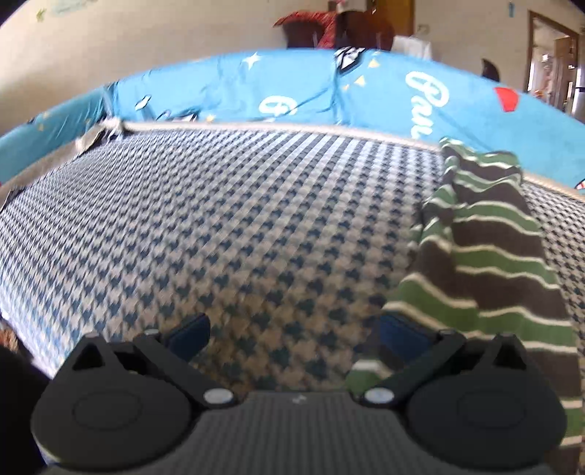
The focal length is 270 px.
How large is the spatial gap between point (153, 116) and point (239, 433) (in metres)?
0.79

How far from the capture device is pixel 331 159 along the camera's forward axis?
0.39 m

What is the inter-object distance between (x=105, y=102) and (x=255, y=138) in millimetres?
581

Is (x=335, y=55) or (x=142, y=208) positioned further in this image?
(x=335, y=55)

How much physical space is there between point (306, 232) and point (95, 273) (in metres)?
0.23

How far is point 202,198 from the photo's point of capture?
1.091 ft

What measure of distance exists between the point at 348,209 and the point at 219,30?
162.0 cm

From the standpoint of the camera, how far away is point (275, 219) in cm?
29.1

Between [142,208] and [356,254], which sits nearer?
[356,254]

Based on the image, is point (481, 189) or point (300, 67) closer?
point (481, 189)

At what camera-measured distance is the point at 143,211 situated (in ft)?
1.03

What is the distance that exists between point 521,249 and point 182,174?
0.47m

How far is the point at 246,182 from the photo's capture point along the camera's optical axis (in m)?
0.35

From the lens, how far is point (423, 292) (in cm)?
19.0

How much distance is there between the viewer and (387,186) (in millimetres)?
335

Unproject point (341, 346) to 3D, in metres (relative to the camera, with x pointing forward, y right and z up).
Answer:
(0.174, 0.029, -0.063)

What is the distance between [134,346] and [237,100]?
0.59 m

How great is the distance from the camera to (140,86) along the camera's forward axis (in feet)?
1.89

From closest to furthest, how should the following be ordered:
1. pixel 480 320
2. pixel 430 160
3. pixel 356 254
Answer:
pixel 480 320 < pixel 356 254 < pixel 430 160

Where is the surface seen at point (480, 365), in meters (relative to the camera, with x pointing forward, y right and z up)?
(0.063, 0.054, -0.034)

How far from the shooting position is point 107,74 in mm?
830

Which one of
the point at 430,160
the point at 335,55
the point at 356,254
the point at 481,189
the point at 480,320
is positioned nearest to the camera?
the point at 480,320

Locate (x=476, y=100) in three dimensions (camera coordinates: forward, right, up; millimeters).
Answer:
(381, 344, 293)
